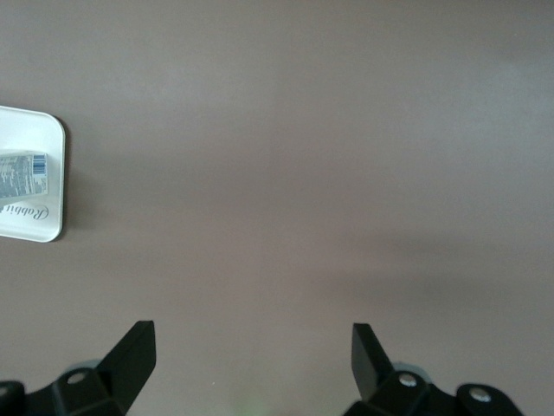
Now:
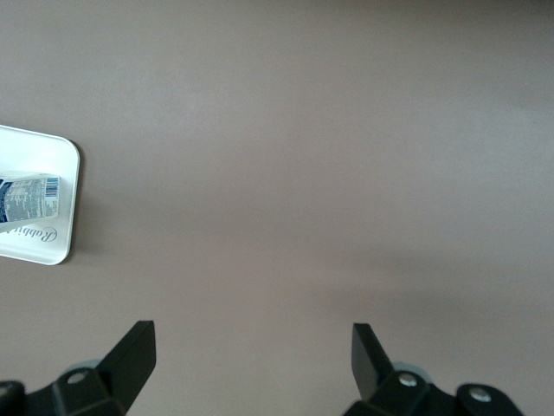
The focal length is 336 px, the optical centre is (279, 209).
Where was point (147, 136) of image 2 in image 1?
[130, 108]
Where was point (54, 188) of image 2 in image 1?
[42, 165]
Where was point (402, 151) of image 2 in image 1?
[389, 111]
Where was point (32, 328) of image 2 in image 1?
[32, 304]
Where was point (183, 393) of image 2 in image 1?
[183, 362]
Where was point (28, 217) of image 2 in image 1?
[17, 194]
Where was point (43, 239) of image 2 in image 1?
[35, 217]
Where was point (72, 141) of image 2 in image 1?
[55, 116]
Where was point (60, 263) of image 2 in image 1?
[53, 240]
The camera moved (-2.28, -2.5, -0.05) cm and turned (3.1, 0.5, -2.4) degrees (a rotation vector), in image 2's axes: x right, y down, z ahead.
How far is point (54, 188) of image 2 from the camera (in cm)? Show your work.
Match in image 1: (42, 165)
Lens distortion: small
Without the rotation = (42, 165) rotated by (-3.1, -0.5, 2.4) degrees = (41, 173)
Parallax in y = 173 − 188 = -15 px
Pixels from centre = 173 − 209 = -36 px
Depth = (focal length × move down − pixels from centre × move ahead) / parallax = (336 × (-2.5) − (-36) × (-0.05)) / (-15) = (-840 − 1.8) / (-15) = -841.8 / (-15) = 56.1 cm
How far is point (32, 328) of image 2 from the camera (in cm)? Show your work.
Match in image 1: (32, 304)
Lens distortion: small
Without the rotation = (32, 304) rotated by (-3.1, -0.5, 2.4) degrees = (19, 314)
Parallax in y = 314 − 328 = -14 px
Pixels from centre = 314 − 209 = 105 px
Depth = (focal length × move down − pixels from centre × move ahead) / parallax = (336 × (-2.5) − 105 × (-0.05)) / (-14) = (-840 − (-5.25)) / (-14) = -834.75 / (-14) = 59.6 cm
